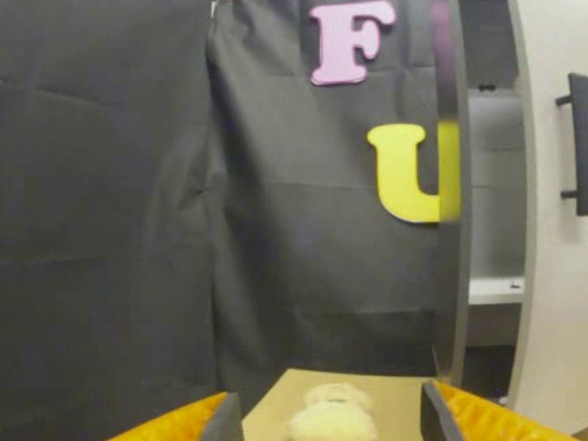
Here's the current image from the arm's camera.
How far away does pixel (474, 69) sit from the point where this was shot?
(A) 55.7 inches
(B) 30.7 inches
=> B
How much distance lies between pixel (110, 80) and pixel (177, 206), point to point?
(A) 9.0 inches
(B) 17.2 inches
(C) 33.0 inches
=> B
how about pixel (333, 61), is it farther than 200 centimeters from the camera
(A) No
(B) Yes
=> A
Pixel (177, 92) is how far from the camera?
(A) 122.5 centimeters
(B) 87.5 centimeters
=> A
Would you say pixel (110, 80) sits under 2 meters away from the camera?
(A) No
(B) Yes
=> B
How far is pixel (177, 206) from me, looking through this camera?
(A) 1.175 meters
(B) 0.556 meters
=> A
